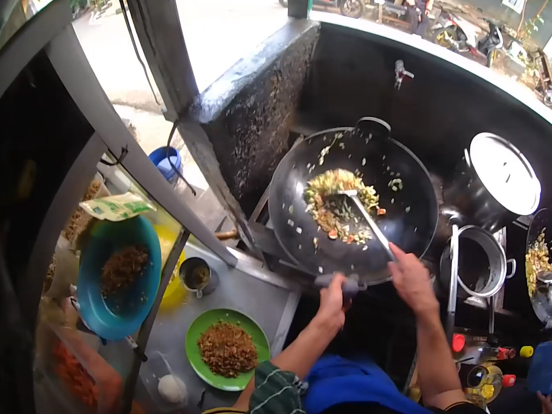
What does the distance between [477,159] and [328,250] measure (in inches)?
21.20

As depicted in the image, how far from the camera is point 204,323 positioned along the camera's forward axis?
61.7 centimetres

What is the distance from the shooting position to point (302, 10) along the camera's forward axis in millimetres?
627

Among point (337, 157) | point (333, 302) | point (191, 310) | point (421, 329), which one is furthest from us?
point (337, 157)

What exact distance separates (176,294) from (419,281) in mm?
611

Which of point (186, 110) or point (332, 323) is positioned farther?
point (186, 110)

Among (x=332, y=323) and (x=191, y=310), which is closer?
(x=332, y=323)

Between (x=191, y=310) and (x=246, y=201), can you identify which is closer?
(x=191, y=310)

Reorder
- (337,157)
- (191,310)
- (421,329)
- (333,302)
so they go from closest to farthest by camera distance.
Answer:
(421,329)
(333,302)
(191,310)
(337,157)

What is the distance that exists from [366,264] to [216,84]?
0.594m

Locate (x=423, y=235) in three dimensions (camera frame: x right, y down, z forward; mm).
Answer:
(393, 80, 584)

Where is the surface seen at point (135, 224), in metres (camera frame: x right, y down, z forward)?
(-0.251, 0.030, 0.390)

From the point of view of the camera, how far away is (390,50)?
630 millimetres

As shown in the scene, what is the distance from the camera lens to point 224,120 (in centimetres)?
50.1

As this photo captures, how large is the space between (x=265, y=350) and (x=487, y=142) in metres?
0.934

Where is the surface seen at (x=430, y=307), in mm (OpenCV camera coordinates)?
(271, 187, 360)

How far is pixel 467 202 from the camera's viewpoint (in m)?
0.655

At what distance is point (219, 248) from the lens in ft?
1.766

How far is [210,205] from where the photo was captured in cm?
171.5

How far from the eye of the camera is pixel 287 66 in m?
0.629

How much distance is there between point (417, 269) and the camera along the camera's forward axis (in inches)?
16.46

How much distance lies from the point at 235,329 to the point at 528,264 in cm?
109.6

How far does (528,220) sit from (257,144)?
1069 mm
